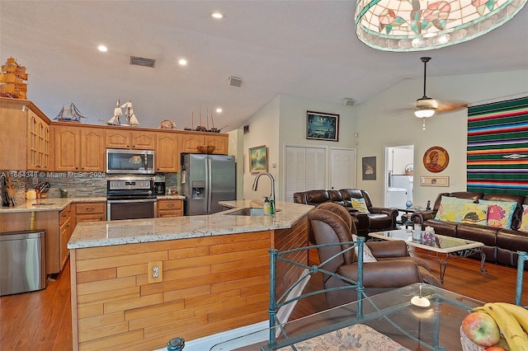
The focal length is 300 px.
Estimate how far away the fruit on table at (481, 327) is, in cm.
90.5
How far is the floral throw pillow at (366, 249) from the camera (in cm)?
259.0
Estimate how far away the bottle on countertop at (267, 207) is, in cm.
286.9
